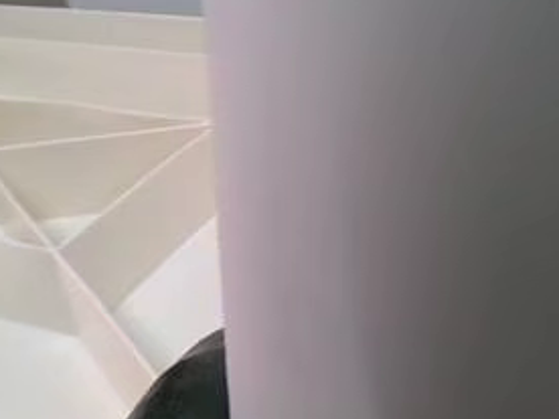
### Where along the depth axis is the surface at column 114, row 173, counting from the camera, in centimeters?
30.1 centimeters.

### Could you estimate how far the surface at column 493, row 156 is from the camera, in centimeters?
4.7 centimeters.

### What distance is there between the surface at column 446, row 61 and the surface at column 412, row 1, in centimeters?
0.4 centimeters.

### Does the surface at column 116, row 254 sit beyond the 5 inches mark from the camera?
Yes.

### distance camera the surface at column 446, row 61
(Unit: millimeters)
46 millimeters.

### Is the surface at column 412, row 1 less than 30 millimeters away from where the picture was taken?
No.

